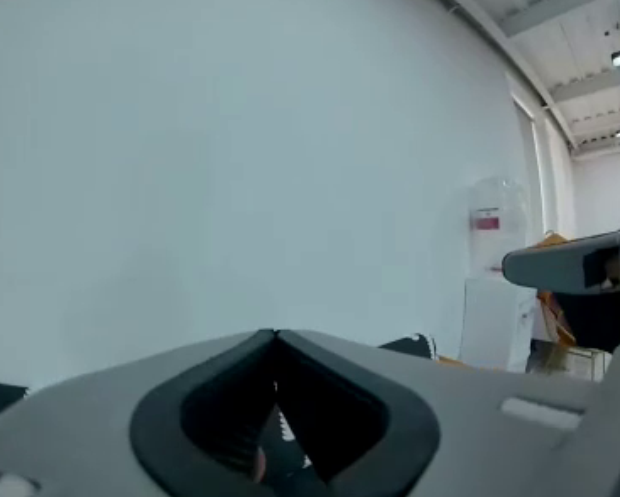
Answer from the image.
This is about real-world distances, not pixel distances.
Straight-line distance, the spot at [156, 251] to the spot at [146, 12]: 699 millimeters.
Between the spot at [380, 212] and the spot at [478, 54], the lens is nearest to the spot at [380, 212].
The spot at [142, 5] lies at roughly 443 millimeters from the camera.
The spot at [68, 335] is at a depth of 446 millimeters.
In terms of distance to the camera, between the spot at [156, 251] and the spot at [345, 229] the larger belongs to the spot at [345, 229].
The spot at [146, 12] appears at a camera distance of 453 millimeters.
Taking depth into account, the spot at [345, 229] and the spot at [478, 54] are 1964 millimeters apart.
